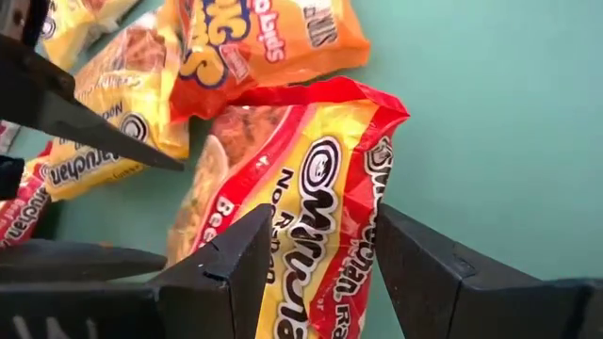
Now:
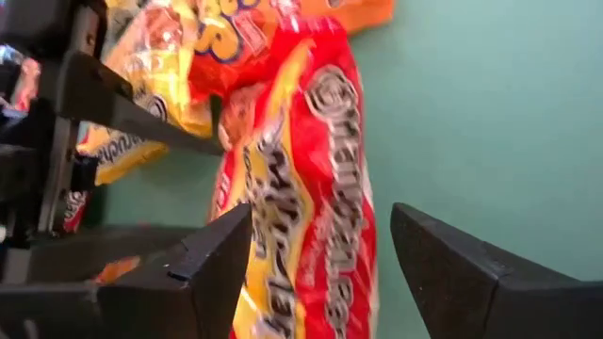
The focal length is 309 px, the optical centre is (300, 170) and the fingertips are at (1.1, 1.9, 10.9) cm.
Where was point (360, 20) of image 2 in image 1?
[338, 62]
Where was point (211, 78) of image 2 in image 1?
[193, 101]
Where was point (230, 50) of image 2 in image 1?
[215, 76]
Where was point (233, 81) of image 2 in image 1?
[215, 106]
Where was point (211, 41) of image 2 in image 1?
[196, 67]
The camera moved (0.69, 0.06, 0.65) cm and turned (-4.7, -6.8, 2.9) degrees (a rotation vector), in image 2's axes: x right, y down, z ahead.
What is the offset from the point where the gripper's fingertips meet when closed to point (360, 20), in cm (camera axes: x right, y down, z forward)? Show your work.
In image 1: (338, 62)
Lens distortion: small
Without the rotation = (338, 62) rotated by (4.7, 6.8, -2.9) degrees = (371, 27)
Disparity in x = 371 − 360 = 11 px
Pixels from centre = 371 − 300 = 71 px
Depth = (focal length × move right − pixels from centre × move ahead) / disparity = (309 × 0.69 − 71 × 0.65) / 11 = (213.21 − 46.15) / 11 = 167.06 / 11 = 15.2 cm
Right of the camera = (x − centre x) × depth / focal length = (360 − 300) × 15.2 / 309 = 3.0 cm
Down from the camera = (y − centre y) × depth / focal length = (20 − 170) × 15.2 / 309 = -7.4 cm
From the fingertips = (right, down, depth) − fingertips = (3.0, -7.4, 15.2) − (1.1, 1.9, 10.9) = (1.9, -9.3, 4.3) cm
Between the fingers? no
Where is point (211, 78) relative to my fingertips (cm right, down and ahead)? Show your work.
In image 1: (193, 101)
Lens distortion: small
Without the rotation = (193, 101) rotated by (4.7, 6.8, -2.9) degrees = (227, 81)
Disparity in x = 227 − 211 = 16 px
Pixels from centre = 227 − 300 = -73 px
Depth = (focal length × move right − pixels from centre × move ahead) / disparity = (309 × 0.69 − (-73) × 0.65) / 16 = (213.21 − (-47.45)) / 16 = 260.66 / 16 = 16.3 cm
Right of the camera = (x − centre x) × depth / focal length = (211 − 300) × 16.3 / 309 = -4.7 cm
Down from the camera = (y − centre y) × depth / focal length = (78 − 170) × 16.3 / 309 = -4.9 cm
From the fingertips = (right, down, depth) − fingertips = (-4.7, -4.9, 16.3) − (1.1, 1.9, 10.9) = (-5.8, -6.8, 5.4) cm
Between the fingers? no
